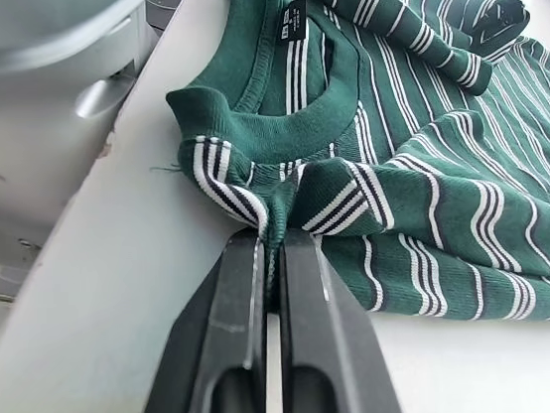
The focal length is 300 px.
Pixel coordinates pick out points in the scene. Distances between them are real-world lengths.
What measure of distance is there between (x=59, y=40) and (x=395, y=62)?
184mm

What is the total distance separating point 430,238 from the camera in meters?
0.124

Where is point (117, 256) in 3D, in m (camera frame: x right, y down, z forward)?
(-0.047, 0.015, 0.088)

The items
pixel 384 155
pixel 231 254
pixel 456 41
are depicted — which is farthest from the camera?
pixel 456 41

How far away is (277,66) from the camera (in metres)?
0.147

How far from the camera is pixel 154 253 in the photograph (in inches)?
3.57

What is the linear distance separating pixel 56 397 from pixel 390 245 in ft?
0.372

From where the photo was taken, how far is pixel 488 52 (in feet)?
0.809

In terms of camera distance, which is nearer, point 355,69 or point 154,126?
point 154,126

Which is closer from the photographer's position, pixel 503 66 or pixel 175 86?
pixel 175 86

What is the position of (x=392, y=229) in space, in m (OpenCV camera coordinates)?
(0.044, 0.009, 0.115)

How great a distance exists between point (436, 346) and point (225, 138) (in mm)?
113

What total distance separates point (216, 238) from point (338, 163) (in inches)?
1.89

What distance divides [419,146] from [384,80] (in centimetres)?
4.7

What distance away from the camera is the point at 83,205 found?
0.091m

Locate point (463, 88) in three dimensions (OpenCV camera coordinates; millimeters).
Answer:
(128, -80, 216)

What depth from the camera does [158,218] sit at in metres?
0.095

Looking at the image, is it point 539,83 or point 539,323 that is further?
point 539,83

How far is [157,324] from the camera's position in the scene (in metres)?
0.083

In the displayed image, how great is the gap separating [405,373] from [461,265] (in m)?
0.050

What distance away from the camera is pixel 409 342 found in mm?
113

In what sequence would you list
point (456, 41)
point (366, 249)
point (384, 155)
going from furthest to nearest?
point (456, 41) > point (384, 155) > point (366, 249)

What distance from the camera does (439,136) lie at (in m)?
0.177
